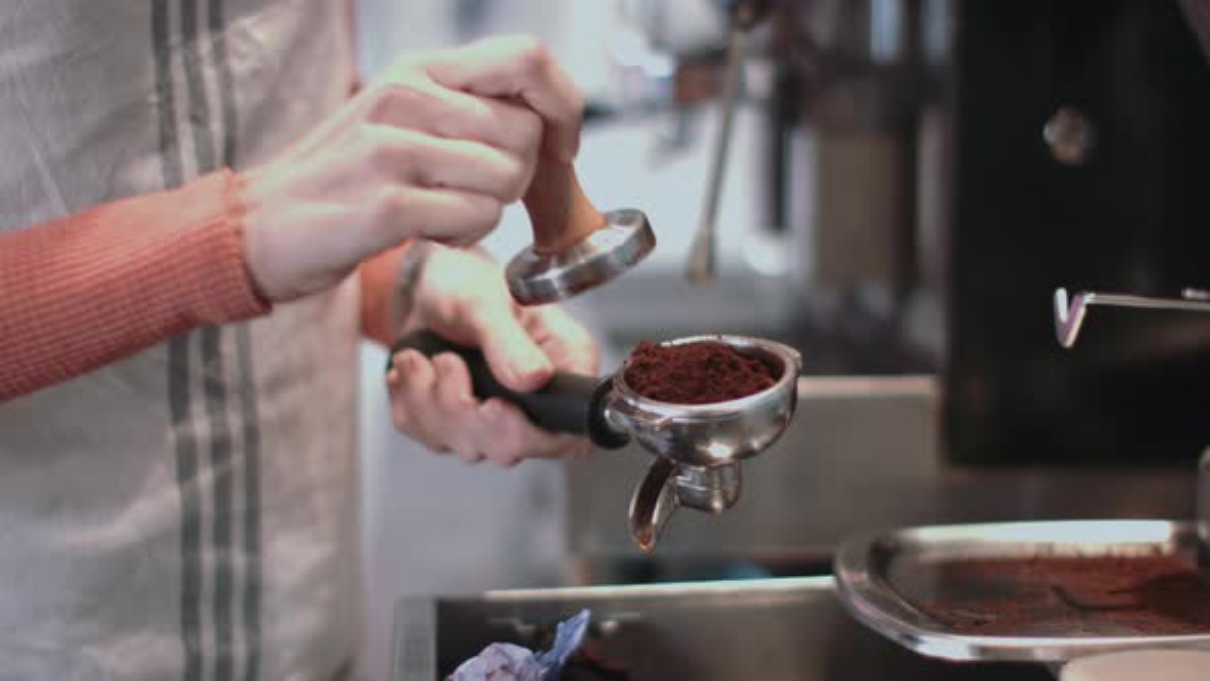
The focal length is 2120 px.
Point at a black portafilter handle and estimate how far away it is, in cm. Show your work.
Pixel: (538, 405)
Opposite edges: (400, 339), (628, 435)
Apparent size = √((628 - 400)² + (435 - 339)²) = 247 px
True size ≈ 9.7 cm
Distance = focal length · true size / apparent size = 2120 · 9.7 / 247 = 83.3 cm
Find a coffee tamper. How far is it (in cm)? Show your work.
Pixel: (573, 241)
Opposite edges: (507, 279), (636, 210)
Apparent size = √((636 - 507)² + (279 - 210)²) = 146 px
True size ≈ 5.4 cm
Distance = focal length · true size / apparent size = 2120 · 5.4 / 146 = 78.4 cm
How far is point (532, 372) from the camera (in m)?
0.841
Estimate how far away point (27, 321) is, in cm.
74.2
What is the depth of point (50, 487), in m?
0.862
